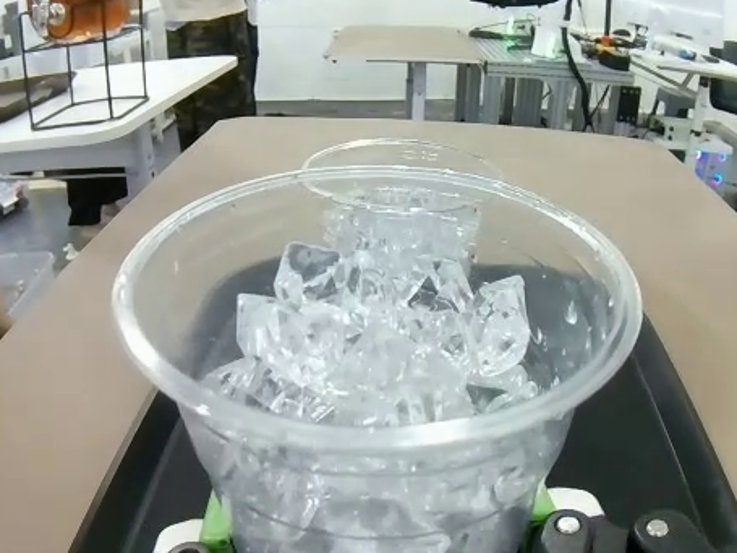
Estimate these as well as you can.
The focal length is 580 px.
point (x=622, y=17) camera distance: 2.22 m
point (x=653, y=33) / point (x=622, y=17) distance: 0.20 m
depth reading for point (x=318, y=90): 4.13 m
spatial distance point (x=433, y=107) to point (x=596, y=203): 3.46 m
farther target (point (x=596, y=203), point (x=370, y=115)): point (x=370, y=115)
